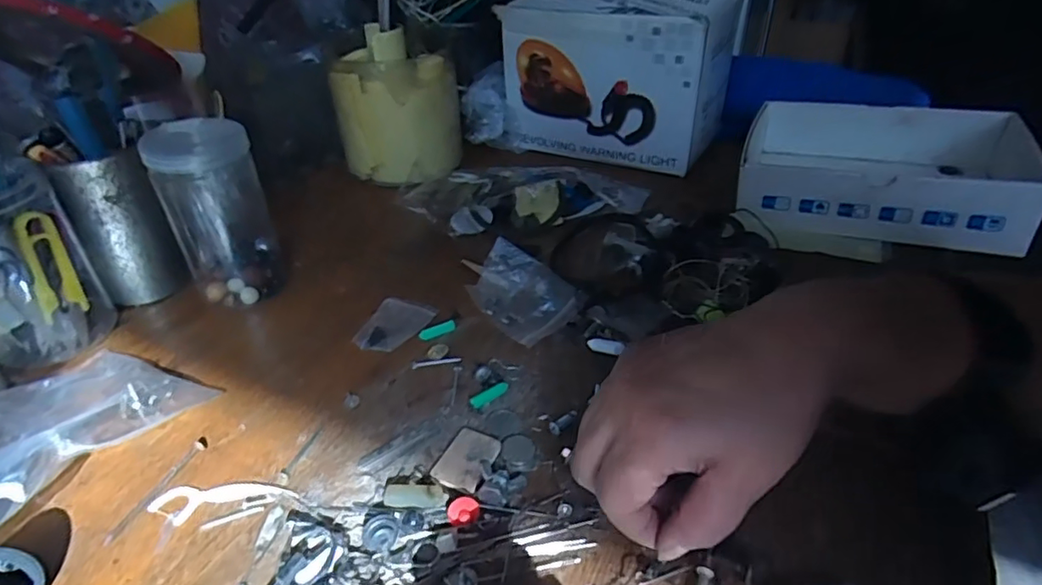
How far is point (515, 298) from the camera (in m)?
0.40
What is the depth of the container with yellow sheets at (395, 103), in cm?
58.5
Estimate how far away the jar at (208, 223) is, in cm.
41.6
